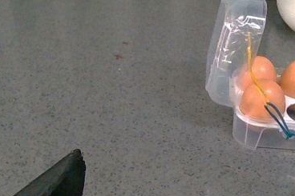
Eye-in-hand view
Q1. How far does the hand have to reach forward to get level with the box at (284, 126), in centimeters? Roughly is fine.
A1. approx. 15 centimeters

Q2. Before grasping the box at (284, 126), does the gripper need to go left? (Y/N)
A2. N

